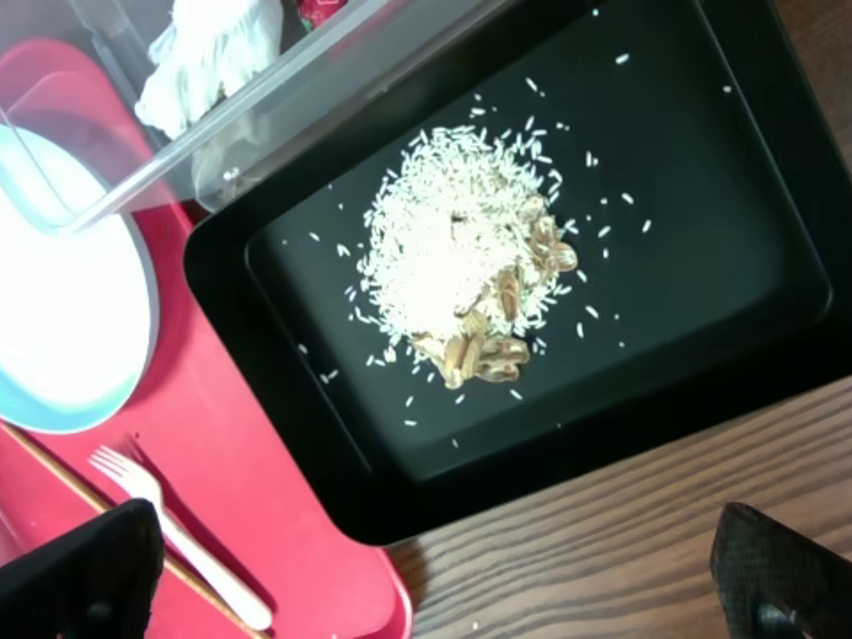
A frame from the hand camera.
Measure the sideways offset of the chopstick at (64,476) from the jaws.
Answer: 25.4cm to the left.
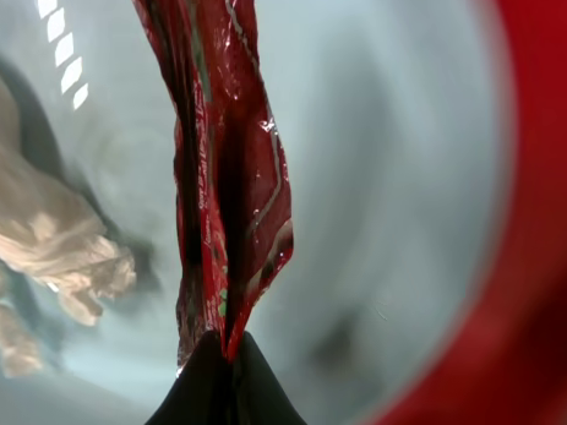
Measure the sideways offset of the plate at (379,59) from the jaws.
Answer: 3.8cm to the right.
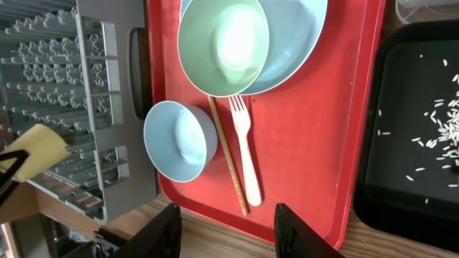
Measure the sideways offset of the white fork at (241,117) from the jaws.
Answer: 1.7cm to the right.
